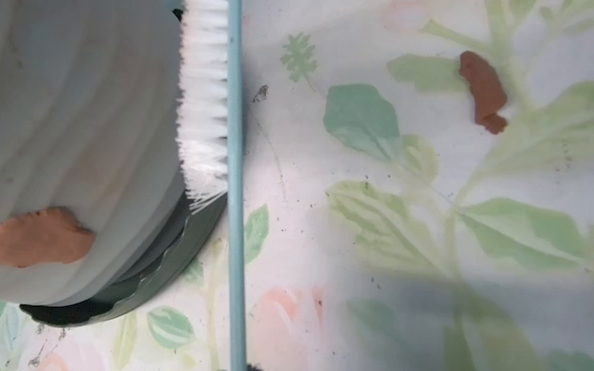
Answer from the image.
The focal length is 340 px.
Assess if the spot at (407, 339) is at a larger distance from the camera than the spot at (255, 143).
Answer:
No
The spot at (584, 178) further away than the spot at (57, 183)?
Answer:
Yes
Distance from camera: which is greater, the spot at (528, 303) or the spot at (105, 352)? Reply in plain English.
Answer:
The spot at (105, 352), I'd say.
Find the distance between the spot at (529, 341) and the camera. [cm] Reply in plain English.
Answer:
Maybe 13.2 centimeters.
